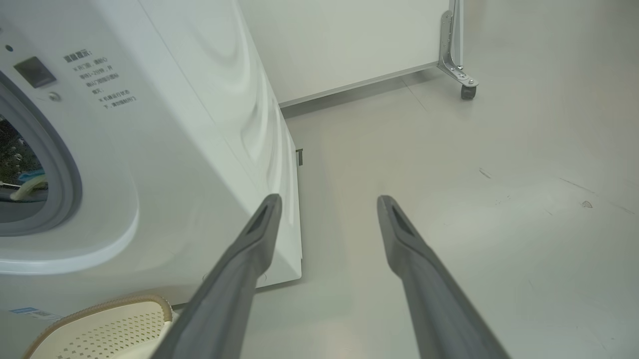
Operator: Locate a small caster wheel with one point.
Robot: x=468, y=91
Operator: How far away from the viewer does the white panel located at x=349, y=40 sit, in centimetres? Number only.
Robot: 70.5
